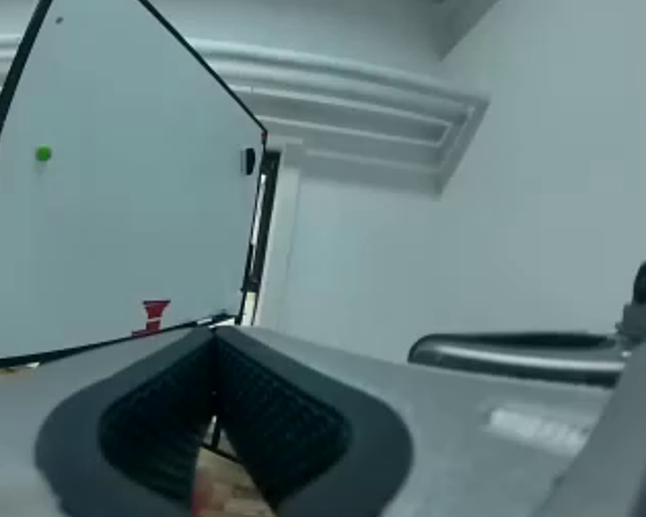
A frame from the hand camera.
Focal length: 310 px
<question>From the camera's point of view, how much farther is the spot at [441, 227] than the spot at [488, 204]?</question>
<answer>About 0.44 metres</answer>
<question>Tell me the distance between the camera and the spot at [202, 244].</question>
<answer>About 1.11 metres</answer>
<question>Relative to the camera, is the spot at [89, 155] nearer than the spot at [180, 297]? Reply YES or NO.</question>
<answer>YES</answer>
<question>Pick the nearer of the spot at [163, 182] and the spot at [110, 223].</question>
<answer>The spot at [110, 223]</answer>
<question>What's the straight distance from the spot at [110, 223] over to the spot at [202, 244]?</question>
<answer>About 0.47 metres</answer>
